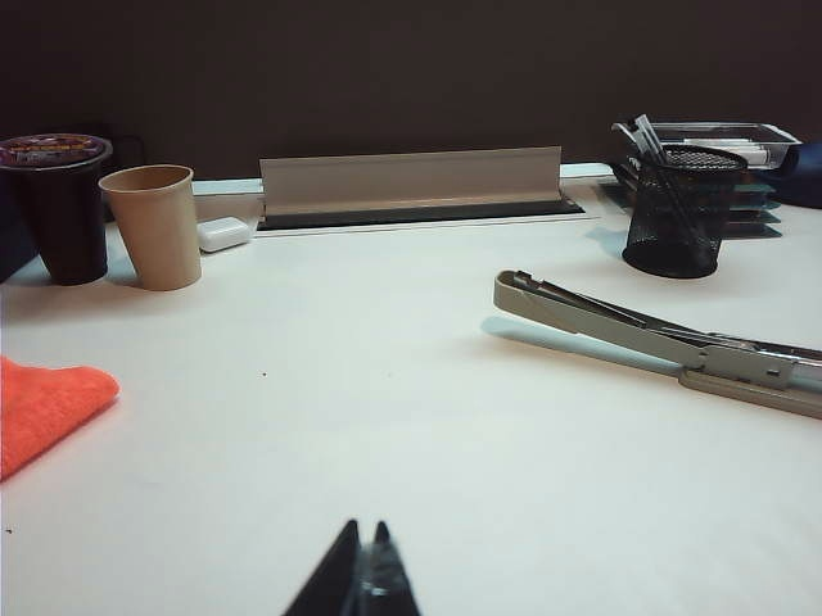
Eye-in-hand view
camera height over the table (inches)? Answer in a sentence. The camera is at 9 in.
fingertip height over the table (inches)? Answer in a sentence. I'd estimate 6 in.
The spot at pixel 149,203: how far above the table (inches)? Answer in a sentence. It's 3 in up.
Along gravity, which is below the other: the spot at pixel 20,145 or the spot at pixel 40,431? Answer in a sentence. The spot at pixel 40,431 is lower.
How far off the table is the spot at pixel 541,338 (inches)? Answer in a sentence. Its height is 0 in.
